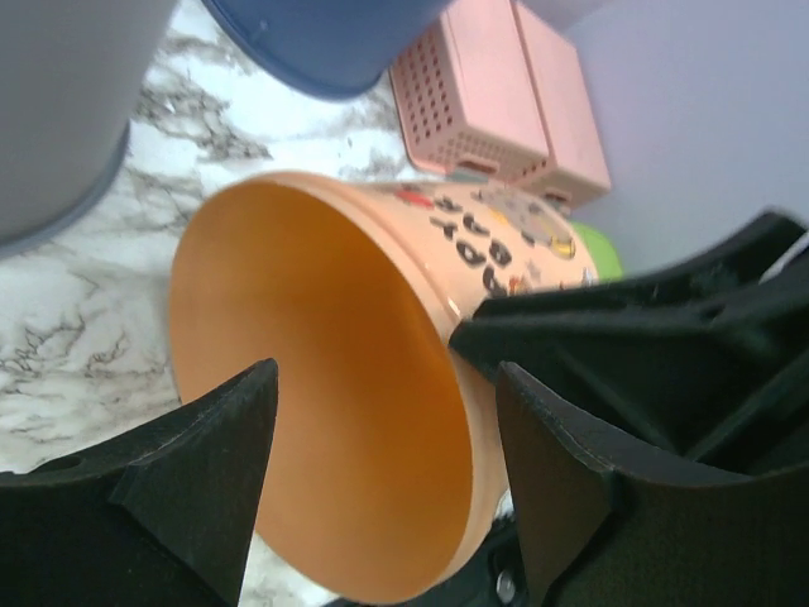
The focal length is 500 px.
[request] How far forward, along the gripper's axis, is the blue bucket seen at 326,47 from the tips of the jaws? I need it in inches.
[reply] About 15.6in
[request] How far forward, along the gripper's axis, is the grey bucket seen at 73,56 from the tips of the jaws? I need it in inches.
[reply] About 4.2in
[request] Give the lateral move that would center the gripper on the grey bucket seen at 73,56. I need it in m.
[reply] 0.116m to the left
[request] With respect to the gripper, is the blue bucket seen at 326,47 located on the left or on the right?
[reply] Left
